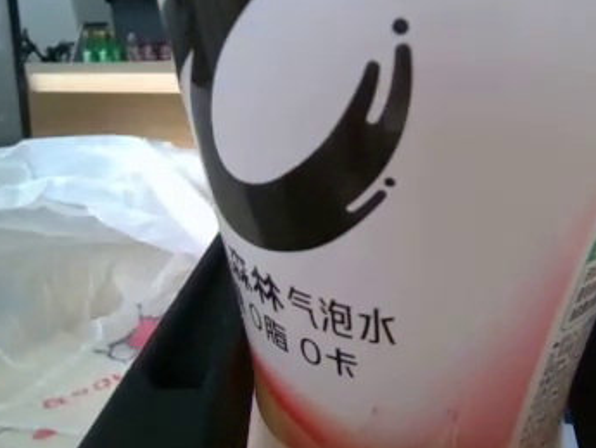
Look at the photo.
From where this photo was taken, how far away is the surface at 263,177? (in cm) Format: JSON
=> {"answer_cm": 6.7}
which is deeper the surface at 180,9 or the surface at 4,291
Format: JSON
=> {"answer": "surface at 4,291"}
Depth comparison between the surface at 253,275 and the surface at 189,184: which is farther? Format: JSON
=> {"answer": "surface at 189,184"}
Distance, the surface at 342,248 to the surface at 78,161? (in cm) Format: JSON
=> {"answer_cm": 40.4}
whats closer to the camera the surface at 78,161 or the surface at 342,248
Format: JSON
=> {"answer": "surface at 342,248"}
